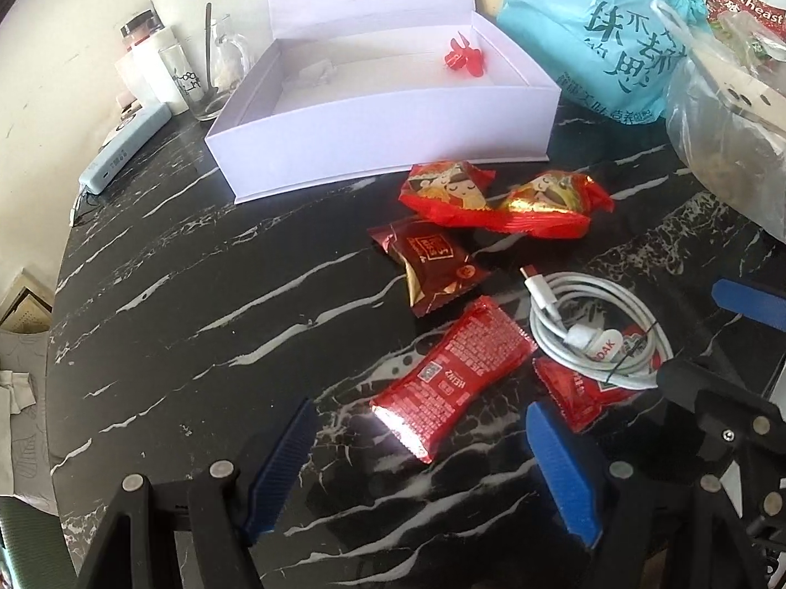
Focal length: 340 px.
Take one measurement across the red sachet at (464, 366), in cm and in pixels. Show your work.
Actual size ≈ 7.4 cm
Edge pixels: (395, 436), (512, 319)
Size in the image = √((512 − 395)² + (436 − 319)²) = 165 px
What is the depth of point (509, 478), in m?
0.126
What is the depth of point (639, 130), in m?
0.241
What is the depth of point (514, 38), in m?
0.256
